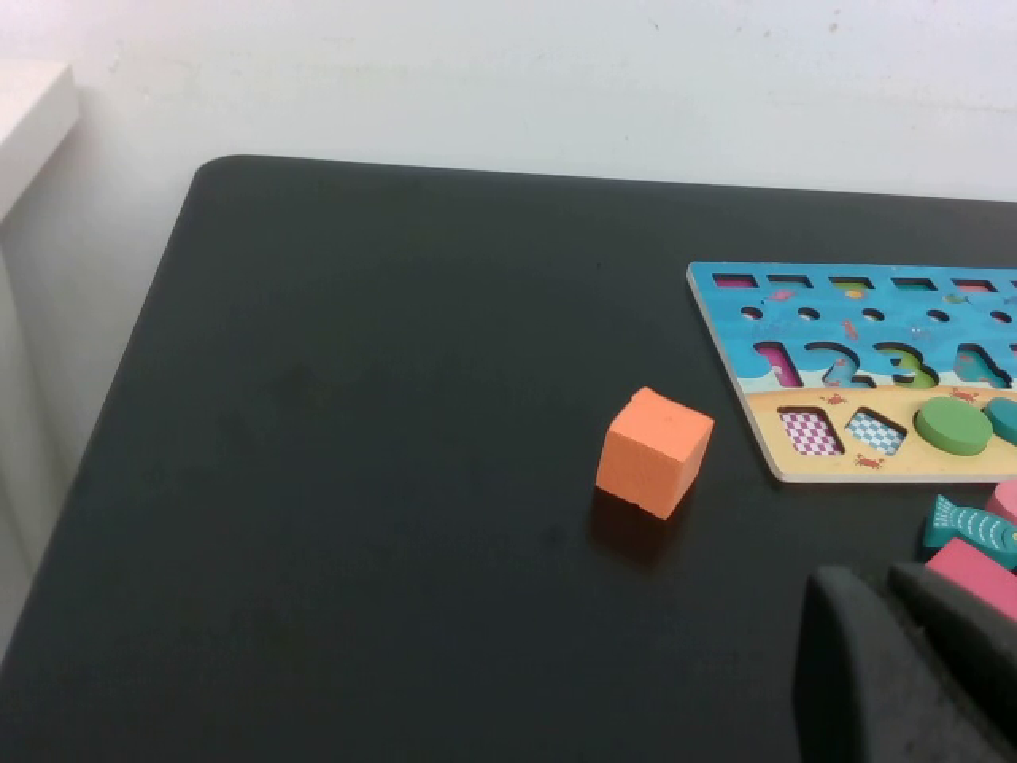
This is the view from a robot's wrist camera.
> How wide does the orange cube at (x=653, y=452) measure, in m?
About 0.041 m
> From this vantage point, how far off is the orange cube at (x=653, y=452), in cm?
About 38.0 cm
